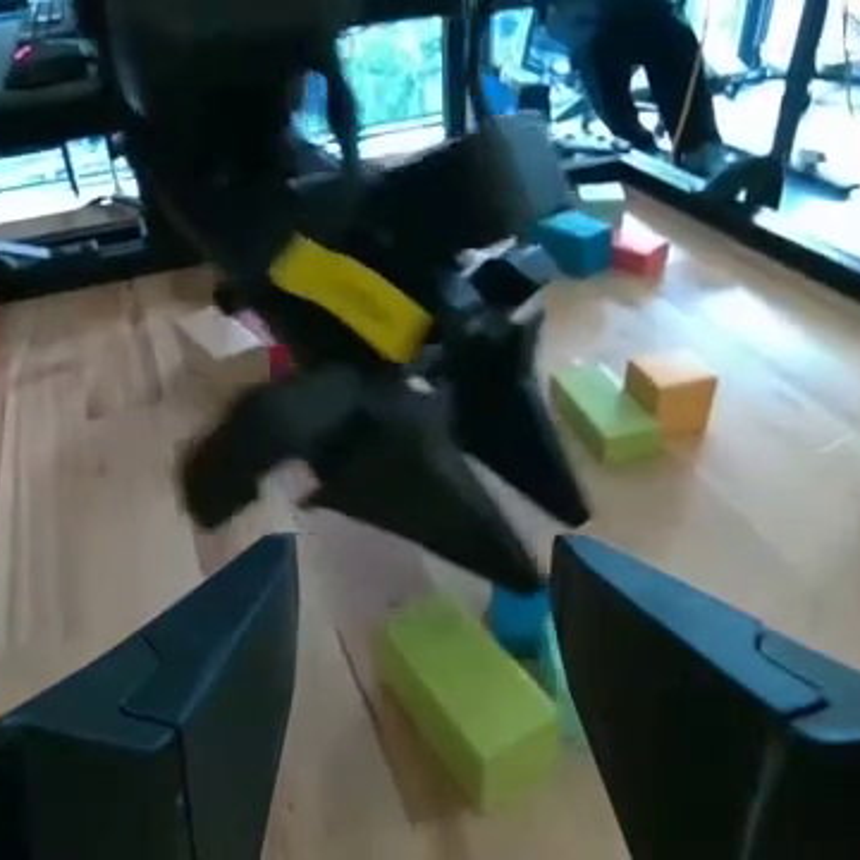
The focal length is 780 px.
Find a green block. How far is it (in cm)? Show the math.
Position in the image: (481, 713)
Endpoints: (403, 608), (534, 782)
Apparent size = sqrt((534 - 403)**2 + (782 - 608)**2) = 218 px
Real size ~ 6.5 cm
Distance = focal length * real size / apparent size = 780 * 6.5 / 218 = 23.3 cm
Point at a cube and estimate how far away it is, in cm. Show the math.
Position in the image: (672, 383)
Endpoints: (629, 392), (713, 392)
Apparent size = 713 - 629 = 84 px
Real size ~ 3.7 cm
Distance = focal length * real size / apparent size = 780 * 3.7 / 84 = 34.4 cm
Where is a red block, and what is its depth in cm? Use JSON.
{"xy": [641, 249], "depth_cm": 50.7}
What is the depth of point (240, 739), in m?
0.07
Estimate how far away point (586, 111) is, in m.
2.89
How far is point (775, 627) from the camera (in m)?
0.28
